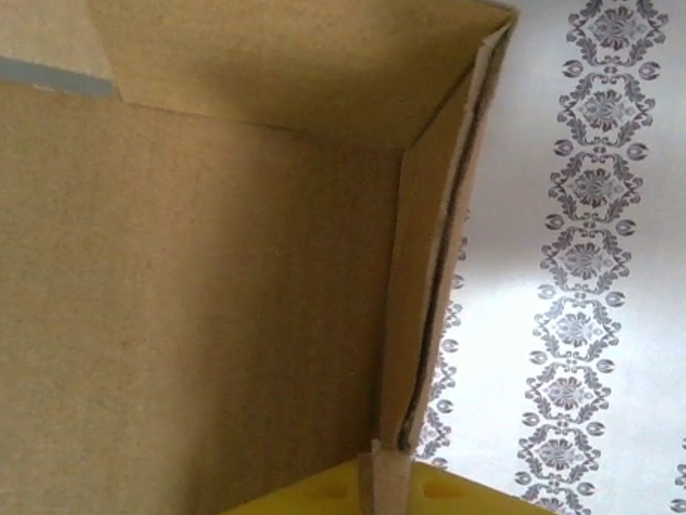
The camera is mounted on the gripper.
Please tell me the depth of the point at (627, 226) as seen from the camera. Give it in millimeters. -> Roughly 452 millimeters from the viewpoint.
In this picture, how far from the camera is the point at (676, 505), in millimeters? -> I'd estimate 484 millimeters.
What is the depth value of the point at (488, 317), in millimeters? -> It's 502 millimeters away.
